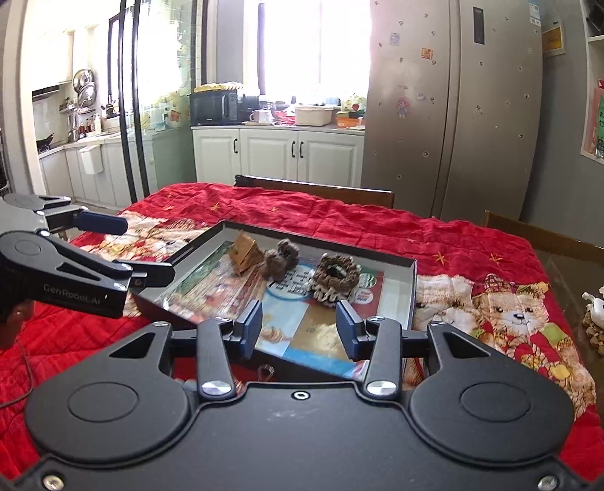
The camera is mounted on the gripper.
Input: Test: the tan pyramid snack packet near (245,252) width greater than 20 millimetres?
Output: Yes
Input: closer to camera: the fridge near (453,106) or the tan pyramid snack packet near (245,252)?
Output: tan pyramid snack packet
